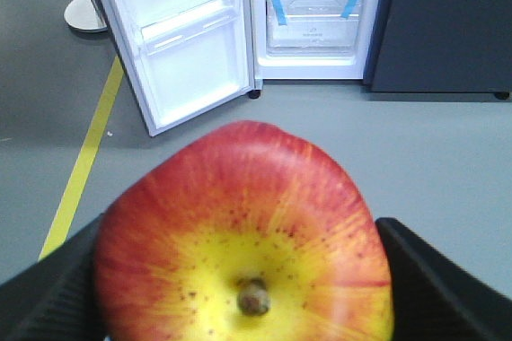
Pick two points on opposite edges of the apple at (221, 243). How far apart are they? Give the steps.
True size ≈ 6.3 cm
Opposite edges: (96, 244), (380, 242)
Apparent size = √((380 - 96)² + (244 - 242)²) = 284 px
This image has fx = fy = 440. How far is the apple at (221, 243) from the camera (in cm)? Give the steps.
Depth = focal length · true size / apparent size = 440 · 6.3 / 284 = 9.8 cm
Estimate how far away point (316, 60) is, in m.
1.493
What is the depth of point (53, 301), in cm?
7.8
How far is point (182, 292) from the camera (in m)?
0.092
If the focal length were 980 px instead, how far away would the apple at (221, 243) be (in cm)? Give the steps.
Depth = focal length · true size / apparent size = 980 · 6.3 / 284 = 21.7 cm
